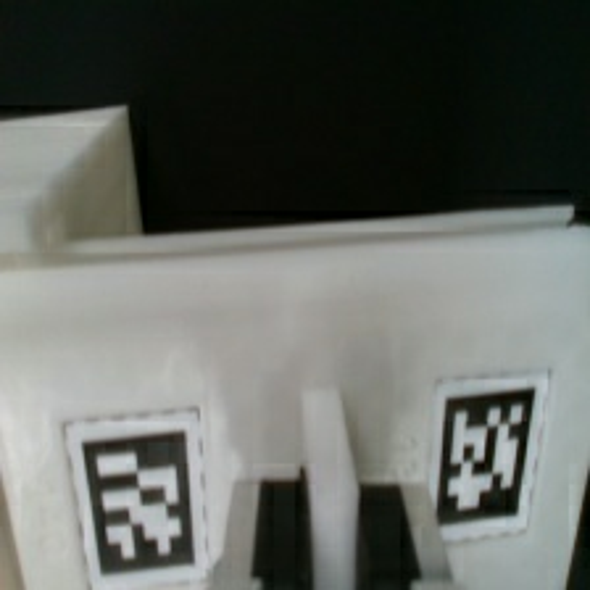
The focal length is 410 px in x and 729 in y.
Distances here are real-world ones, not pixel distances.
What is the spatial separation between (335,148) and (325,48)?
0.02m

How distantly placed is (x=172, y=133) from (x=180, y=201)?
0.01 m

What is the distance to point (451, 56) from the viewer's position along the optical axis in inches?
5.00

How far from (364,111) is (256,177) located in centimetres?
3.6

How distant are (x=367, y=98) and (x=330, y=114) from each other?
1.2 cm

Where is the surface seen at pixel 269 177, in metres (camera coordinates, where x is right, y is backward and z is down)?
(-0.009, -0.132, -0.020)

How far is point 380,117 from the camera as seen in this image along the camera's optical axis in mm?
130

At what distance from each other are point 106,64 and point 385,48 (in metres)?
0.08

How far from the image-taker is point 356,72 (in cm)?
12.6

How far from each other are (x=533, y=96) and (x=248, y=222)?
93 millimetres

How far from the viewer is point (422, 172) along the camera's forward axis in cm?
13.5

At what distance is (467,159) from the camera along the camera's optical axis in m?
0.14

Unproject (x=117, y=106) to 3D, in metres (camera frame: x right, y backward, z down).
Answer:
(-0.054, -0.124, -0.031)

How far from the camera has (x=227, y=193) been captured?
132 millimetres

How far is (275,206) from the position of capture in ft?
0.44

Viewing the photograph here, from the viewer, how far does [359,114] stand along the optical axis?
129mm

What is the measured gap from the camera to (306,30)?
0.12 metres

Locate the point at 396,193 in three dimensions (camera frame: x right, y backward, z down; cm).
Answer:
(3.2, -13.6, -1.8)
